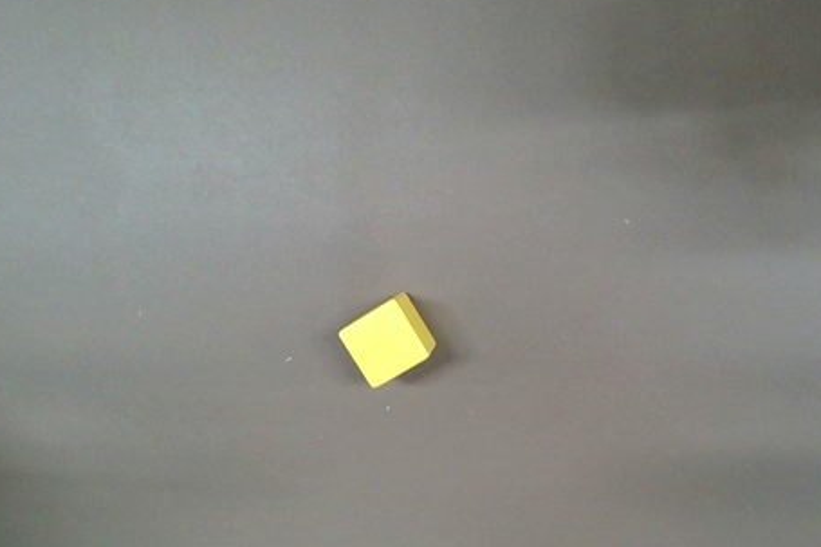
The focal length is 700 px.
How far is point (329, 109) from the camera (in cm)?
52.1
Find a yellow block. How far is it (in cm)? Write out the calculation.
Position in the image: (388, 340)
Edges: (356, 361), (420, 321)
Size in the image = √((420 - 356)² + (361 - 321)²) = 75 px
Actual size ≈ 5.4 cm
Depth = focal length · actual size / size in the image = 700 · 5.4 / 75 = 50.4 cm
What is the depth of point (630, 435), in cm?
53.6
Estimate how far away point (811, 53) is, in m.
0.472
